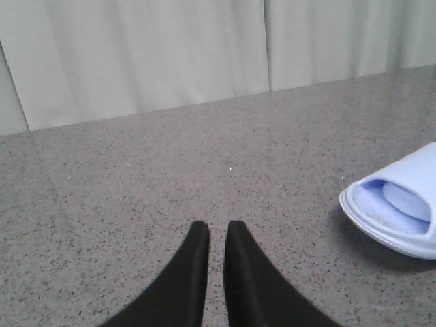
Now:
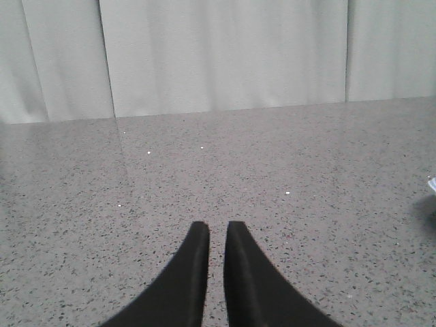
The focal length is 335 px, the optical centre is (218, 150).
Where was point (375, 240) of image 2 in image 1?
[296, 261]
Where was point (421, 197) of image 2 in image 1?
[336, 203]
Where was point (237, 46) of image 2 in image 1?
[156, 44]
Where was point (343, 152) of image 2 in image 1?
[268, 155]
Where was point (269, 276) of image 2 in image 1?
on the gripper
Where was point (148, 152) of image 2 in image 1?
[70, 176]
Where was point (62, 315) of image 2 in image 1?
out of view
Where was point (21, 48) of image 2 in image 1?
out of view
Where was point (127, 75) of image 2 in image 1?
[35, 85]
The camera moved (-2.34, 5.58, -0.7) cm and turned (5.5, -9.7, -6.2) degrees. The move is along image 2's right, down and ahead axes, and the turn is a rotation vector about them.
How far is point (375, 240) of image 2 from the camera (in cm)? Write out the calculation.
Match in image 1: (296, 261)
Lens distortion: small
Corrected for the turn = (296, 261) rotated by (-5.5, 9.7, 6.2) degrees = (347, 317)
Shift in y = 317 - 240 = 77 px
Pixels from centre = 317 - 150 = 167 px
Depth = (focal length * move down - pixels from centre * move ahead) / shift = (335 * 5.58 - 167 * (-0.7)) / 77 = (1869.3 - (-116.9)) / 77 = 1986.2 / 77 = 25.8 cm
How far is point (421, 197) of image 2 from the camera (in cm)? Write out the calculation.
Match in image 1: (336, 203)
Lens distortion: small
Corrected for the turn = (336, 203) rotated by (-5.5, 9.7, 6.2) degrees = (399, 259)
Shift in y = 259 - 197 = 62 px
Pixels from centre = 259 - 150 = 109 px
Depth = (focal length * move down - pixels from centre * move ahead) / shift = (335 * 5.58 - 109 * (-0.7)) / 62 = (1869.3 - (-76.3)) / 62 = 1945.6 / 62 = 31.4 cm
